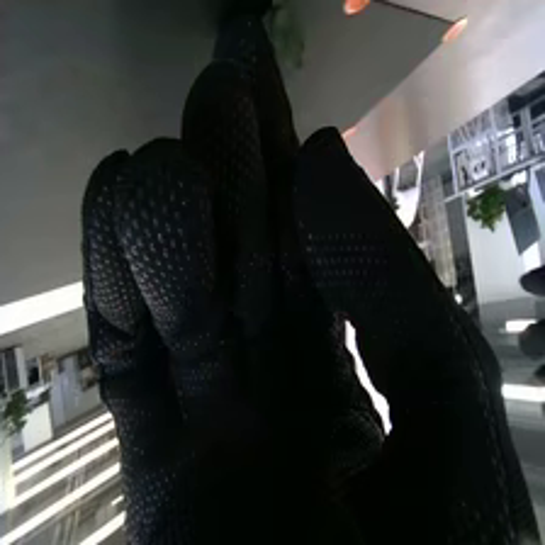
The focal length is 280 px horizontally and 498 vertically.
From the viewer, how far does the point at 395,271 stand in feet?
0.205

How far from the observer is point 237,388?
3.00 inches

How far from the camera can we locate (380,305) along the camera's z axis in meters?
0.064

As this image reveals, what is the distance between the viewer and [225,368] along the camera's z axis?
2.96 inches

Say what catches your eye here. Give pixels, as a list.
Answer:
- green sprig (288, 32)

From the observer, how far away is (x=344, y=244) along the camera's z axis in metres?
0.065

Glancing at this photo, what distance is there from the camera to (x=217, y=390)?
0.247ft
